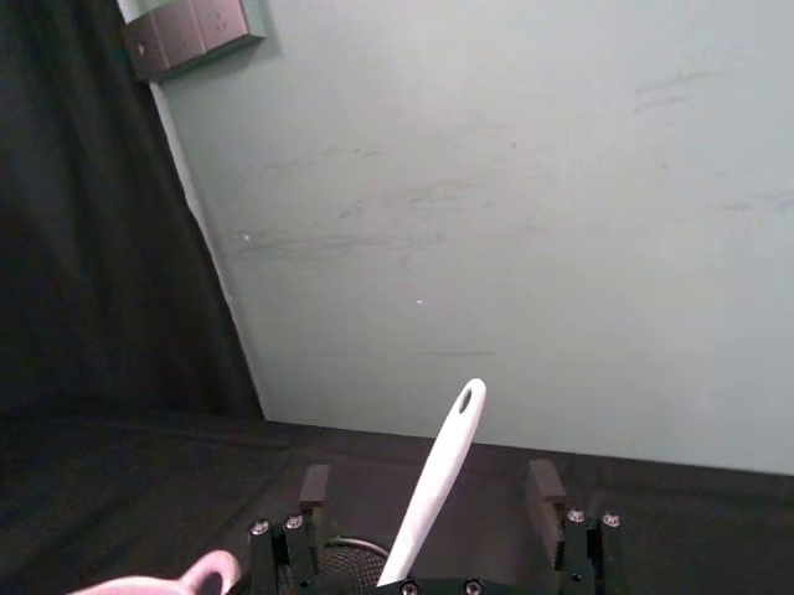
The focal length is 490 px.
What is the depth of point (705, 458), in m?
0.68
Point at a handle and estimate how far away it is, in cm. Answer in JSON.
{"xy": [444, 459], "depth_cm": 19.1}
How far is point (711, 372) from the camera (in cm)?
63.6
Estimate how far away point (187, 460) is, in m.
0.53
